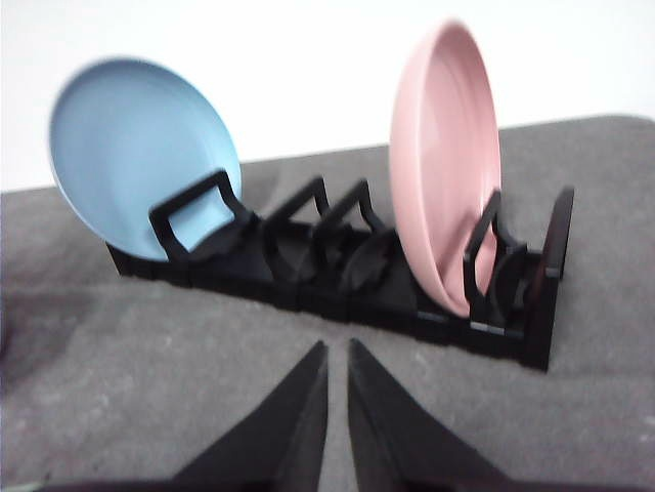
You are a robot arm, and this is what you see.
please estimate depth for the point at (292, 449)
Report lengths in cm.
7.4cm.
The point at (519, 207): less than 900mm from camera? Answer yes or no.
Yes.
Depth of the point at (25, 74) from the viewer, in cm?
67.1cm.
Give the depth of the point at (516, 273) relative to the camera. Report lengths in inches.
14.8in.
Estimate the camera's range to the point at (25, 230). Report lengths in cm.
60.4cm.
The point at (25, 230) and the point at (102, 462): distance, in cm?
44.3cm.
